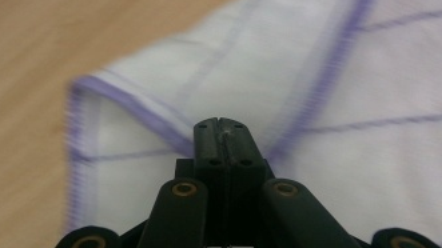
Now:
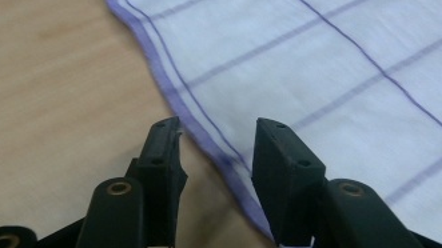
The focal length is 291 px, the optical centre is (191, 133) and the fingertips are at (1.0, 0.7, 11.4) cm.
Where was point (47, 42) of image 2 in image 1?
[59, 134]
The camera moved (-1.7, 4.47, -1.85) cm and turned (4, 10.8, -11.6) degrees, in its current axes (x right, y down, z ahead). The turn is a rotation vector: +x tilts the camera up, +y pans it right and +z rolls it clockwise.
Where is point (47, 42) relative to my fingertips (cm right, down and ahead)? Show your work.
Same point in image 1: (59, 134)
Lens distortion: small
With the camera's turn undone = (59, 134) rotated by (-4, -10.8, 11.6) degrees = (-13, 120)
Parallax in y = 120 - 42 = 78 px
Pixels from centre = 120 - 133 = -13 px
Depth = (focal length · move down - pixels from centre · move ahead) / parallax = (291 · 4.47 - (-13) · (-1.85)) / 78 = (1300.77 - 24.05) / 78 = 1276.72 / 78 = 16.4 cm
Right of the camera = (x - centre x) · depth / focal length = (47 - 191) · 16.4 / 291 = -8.1 cm
Down from the camera = (y - centre y) · depth / focal length = (42 - 133) · 16.4 / 291 = -5.1 cm
Offset = (right, down, depth) - fingertips = (-8.1, -5.1, 16.4) - (1.0, 0.7, 11.4) = (-9.1, -5.8, 5.0) cm
Is that point where the fingertips would close? no
